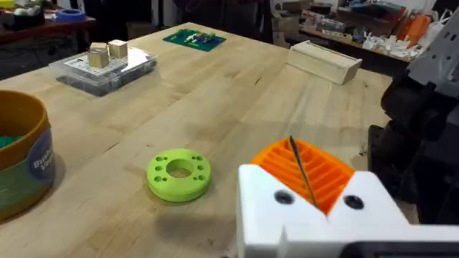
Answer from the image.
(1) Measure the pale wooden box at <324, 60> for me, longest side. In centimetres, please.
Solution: I make the pale wooden box at <324, 60> about 20.0 cm.
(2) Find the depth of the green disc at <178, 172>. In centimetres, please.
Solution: Roughly 37.5 cm from the viewpoint.
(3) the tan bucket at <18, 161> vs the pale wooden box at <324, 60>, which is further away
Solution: The pale wooden box, I'd say.
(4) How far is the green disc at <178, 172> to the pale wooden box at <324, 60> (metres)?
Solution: That's roughly 0.556 m.
